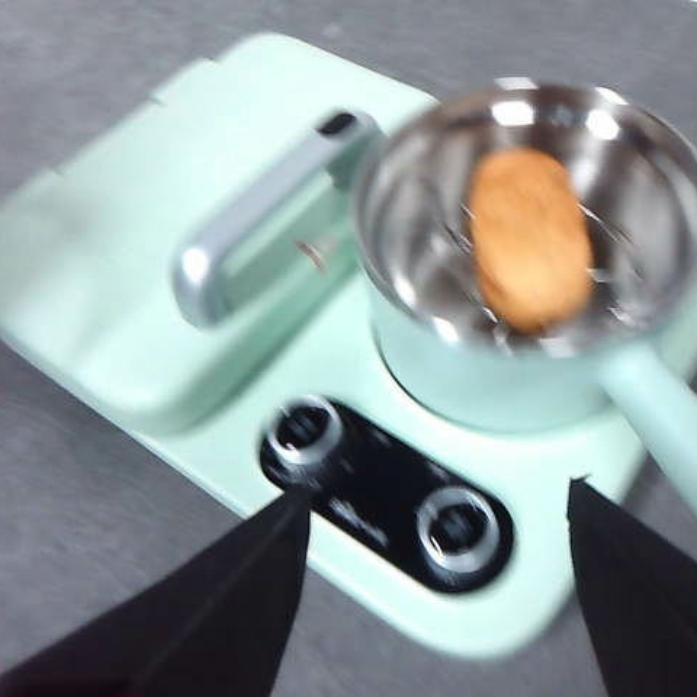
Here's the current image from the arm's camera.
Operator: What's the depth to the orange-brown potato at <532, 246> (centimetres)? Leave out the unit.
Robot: 27.6
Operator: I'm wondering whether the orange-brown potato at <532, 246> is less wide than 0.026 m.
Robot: No.
